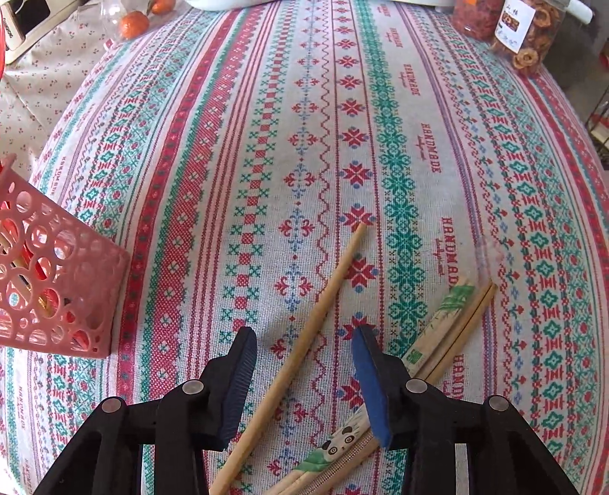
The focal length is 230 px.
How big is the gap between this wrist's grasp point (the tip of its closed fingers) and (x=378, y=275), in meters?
0.044

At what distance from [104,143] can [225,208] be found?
0.497 ft

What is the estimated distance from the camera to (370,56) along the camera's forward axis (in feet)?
0.616

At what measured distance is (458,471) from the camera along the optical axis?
0.094 m

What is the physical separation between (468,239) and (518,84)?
0.199m

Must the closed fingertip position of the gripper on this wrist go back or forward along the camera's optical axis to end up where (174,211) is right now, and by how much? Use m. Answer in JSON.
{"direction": "forward", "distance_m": 0.026}

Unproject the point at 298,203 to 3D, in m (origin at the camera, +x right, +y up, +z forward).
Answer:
(-0.004, 0.028, 0.149)

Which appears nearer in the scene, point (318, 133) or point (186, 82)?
point (318, 133)

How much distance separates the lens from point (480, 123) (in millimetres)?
159

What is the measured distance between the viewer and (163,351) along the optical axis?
0.426ft

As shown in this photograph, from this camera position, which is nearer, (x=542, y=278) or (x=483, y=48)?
(x=542, y=278)

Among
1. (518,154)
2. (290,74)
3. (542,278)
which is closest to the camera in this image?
(542,278)

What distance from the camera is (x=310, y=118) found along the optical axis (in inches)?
6.65

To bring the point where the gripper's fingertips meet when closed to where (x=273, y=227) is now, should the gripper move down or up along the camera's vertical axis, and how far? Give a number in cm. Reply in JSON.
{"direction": "up", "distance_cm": 5.1}

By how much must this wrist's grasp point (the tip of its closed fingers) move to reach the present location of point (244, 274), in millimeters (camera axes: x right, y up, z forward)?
(-32, 27, 10)

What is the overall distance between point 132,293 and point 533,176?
27.1 cm

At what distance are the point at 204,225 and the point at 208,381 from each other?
0.093 m

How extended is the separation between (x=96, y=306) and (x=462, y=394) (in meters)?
0.195

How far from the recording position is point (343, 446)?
0.337ft

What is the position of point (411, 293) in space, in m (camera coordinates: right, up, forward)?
(0.051, -0.018, 0.129)

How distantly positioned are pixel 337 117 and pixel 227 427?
0.177 m

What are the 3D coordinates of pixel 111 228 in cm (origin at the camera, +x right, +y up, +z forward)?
(-13.2, 1.9, 15.8)

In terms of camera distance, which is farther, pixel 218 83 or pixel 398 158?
pixel 218 83

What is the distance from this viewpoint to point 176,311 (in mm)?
136

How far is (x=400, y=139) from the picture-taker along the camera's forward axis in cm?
15.8

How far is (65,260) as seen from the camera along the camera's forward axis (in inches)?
3.87

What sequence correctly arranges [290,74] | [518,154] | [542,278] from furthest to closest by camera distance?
[290,74] > [518,154] > [542,278]
